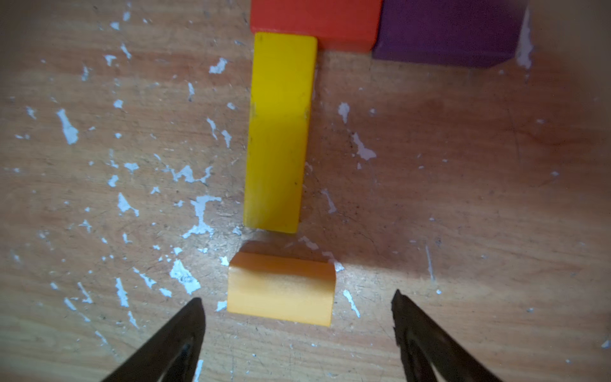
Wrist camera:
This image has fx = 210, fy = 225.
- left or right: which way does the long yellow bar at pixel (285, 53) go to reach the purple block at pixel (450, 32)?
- right
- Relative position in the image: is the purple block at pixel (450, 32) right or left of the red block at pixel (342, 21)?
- right
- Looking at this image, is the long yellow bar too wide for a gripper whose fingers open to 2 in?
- nope
